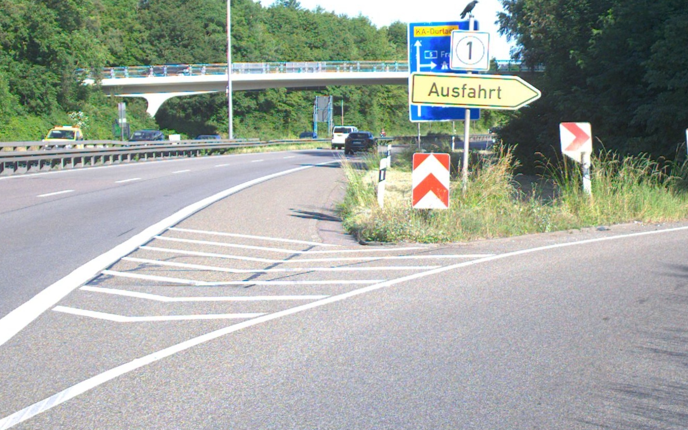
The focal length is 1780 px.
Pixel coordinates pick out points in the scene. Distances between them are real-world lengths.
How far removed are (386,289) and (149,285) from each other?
2353mm

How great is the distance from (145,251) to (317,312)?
22.7ft

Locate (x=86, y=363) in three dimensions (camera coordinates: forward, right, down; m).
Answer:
(11.66, -1.68, 0.96)

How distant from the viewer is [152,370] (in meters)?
11.5

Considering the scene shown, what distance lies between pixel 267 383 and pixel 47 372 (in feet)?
4.59

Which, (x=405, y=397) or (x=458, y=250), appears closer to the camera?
(x=405, y=397)

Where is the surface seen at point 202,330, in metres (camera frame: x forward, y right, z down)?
(13.68, -1.09, 0.88)

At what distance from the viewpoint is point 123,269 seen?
19.0m

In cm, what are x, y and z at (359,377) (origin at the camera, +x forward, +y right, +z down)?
(1163, 10, 105)

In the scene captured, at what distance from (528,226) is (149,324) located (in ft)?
40.6

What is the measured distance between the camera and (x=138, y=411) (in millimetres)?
9848

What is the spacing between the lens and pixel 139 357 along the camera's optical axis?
39.5 feet

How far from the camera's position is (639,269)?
21.1 metres

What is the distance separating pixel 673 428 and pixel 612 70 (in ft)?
165

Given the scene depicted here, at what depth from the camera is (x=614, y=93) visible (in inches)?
2166

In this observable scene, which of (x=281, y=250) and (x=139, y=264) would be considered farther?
(x=281, y=250)

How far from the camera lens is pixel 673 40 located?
4970 cm

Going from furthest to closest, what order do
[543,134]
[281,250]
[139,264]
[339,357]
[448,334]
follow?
[543,134]
[281,250]
[139,264]
[448,334]
[339,357]

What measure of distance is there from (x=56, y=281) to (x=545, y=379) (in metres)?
7.04

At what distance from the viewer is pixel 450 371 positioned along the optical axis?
12.1 m

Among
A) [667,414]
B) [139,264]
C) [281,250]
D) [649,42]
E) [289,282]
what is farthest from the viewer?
[649,42]

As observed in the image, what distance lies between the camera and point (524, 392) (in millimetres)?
11030

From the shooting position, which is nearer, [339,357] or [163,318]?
[339,357]
